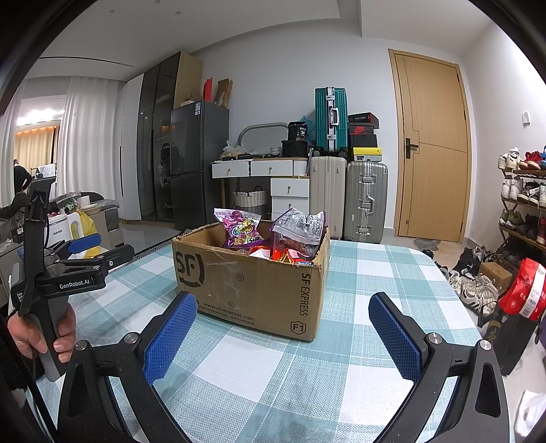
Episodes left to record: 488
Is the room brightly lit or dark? The room is brightly lit.
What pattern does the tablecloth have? Checked
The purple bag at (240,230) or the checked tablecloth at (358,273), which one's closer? the purple bag
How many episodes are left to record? There are 488 episodes left to record.
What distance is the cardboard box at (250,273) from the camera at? 21.6 cm
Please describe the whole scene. An open cardboard box holding shiny packets sits on a table in a bright room, with gripper fingers in the foreground and a hand holding another black device at the left. Behind the table are suitcases, white drawers, a dark fridge and a wooden door. Shoes are kept on a rack and on the floor at the right.
